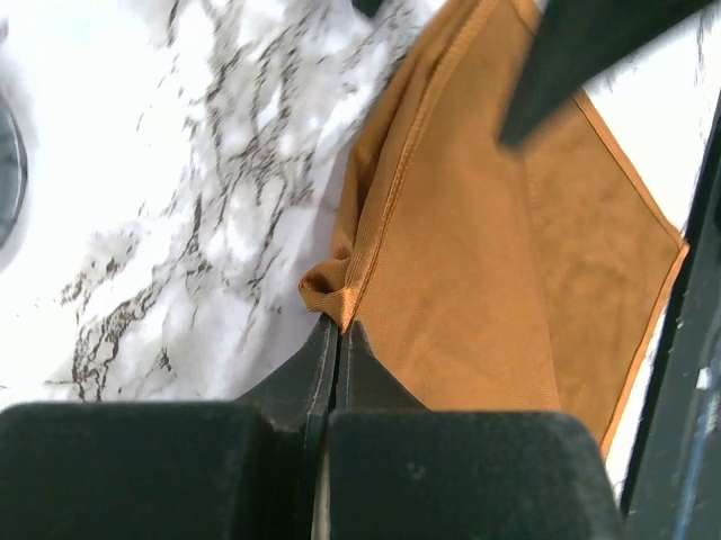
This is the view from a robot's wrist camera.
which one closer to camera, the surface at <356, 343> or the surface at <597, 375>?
The surface at <356, 343>

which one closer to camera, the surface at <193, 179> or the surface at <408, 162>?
The surface at <193, 179>

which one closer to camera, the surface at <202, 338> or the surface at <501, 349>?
The surface at <202, 338>

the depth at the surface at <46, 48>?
Approx. 5.4 inches

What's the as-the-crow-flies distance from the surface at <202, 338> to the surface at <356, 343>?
Approx. 2.8 inches

